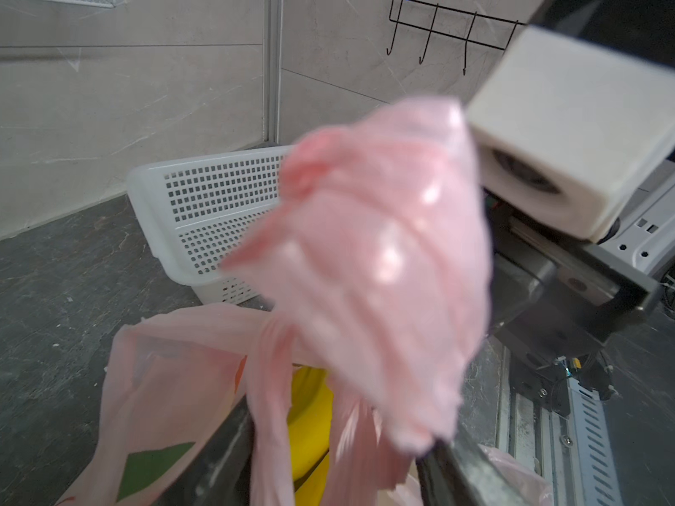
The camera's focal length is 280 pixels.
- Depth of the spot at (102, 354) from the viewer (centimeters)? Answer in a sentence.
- The spot at (102, 354) sits about 33.4 cm away.
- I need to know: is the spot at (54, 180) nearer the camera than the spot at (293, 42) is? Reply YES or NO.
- YES
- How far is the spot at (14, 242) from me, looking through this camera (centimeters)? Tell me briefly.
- 42.3 cm or so.
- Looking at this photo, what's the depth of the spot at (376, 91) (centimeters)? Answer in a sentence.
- The camera is 70.5 cm from the spot at (376, 91).
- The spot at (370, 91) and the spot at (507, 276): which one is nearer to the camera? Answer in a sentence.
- The spot at (507, 276) is nearer the lens.
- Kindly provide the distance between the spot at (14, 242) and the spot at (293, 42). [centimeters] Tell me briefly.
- approx 71.3 cm
